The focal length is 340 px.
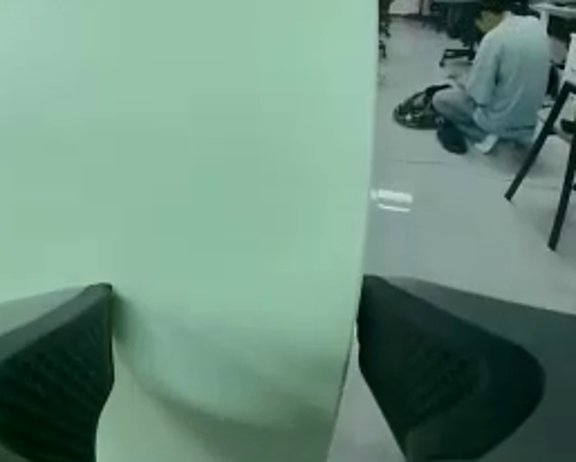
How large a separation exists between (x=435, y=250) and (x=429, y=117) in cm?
113.2

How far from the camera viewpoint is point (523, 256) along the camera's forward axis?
1341 mm

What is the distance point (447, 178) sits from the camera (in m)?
1.75

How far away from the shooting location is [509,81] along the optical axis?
4.860 feet

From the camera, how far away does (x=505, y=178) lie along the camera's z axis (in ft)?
5.58

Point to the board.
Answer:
(158, 72)

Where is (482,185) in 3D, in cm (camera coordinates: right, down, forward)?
(101.1, -18.7, 168.2)

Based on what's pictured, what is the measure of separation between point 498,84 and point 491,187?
1.736 feet

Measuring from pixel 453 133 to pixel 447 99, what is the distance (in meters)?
0.23

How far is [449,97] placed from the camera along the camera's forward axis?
6.534ft

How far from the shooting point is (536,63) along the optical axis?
1.38 m

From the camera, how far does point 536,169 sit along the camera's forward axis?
5.702 feet

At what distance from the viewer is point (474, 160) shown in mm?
1839

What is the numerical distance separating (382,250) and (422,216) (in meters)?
0.29

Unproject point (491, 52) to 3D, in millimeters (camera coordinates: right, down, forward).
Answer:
(1075, -818, 1456)
